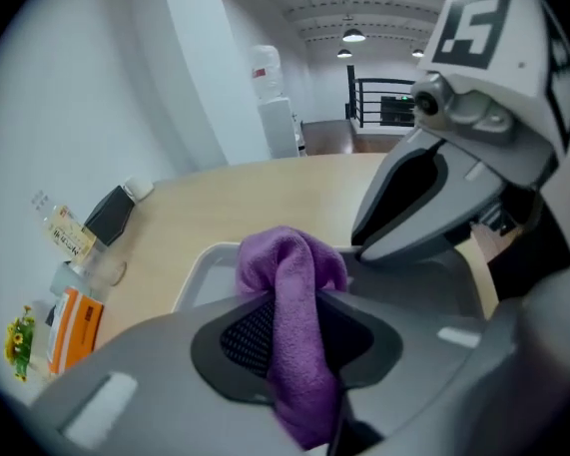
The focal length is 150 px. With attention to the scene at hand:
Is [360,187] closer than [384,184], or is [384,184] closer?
[384,184]

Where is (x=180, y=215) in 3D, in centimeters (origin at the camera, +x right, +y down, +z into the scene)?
(-22.6, -2.5, 29.0)

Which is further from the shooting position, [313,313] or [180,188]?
[180,188]

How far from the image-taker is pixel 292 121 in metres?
1.165

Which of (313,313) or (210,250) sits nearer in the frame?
(313,313)

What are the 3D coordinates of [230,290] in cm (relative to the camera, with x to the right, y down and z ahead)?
(-5.3, 6.1, 13.7)

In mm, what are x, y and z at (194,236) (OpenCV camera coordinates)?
(-150, 16, 230)

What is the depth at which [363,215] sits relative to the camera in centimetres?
11.4

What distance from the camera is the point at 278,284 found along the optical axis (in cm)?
9.6

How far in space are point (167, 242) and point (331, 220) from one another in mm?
283

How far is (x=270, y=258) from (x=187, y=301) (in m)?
0.107

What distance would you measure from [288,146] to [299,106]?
9.971 ft

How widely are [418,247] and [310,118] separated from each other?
14.825 ft

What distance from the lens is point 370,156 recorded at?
0.262 m

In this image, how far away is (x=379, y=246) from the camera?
0.088 m

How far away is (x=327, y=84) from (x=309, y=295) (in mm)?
4551

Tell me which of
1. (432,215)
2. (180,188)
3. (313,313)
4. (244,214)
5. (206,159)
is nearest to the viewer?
(432,215)

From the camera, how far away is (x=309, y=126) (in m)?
3.176

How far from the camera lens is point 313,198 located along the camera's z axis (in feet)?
0.725

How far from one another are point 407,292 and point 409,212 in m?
0.070

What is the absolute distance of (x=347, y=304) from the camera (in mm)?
70

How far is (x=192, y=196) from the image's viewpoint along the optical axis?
0.332 m

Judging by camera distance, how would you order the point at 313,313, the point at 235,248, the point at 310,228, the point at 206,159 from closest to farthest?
the point at 313,313 < the point at 235,248 < the point at 310,228 < the point at 206,159
